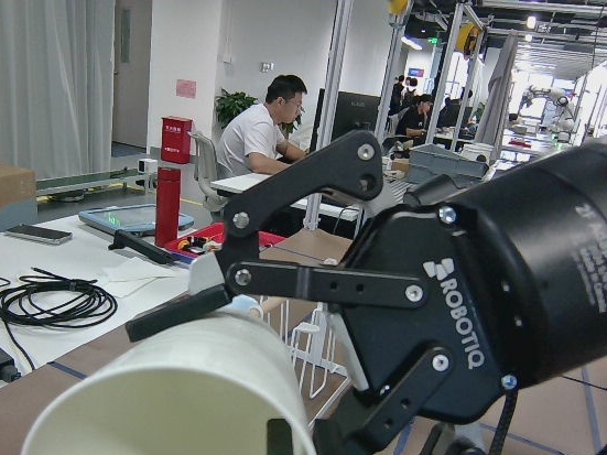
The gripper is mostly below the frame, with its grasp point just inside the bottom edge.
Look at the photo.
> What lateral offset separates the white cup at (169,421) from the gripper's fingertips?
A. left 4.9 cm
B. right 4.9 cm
A. left 4.9 cm
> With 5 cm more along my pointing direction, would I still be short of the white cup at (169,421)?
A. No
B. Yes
A. No
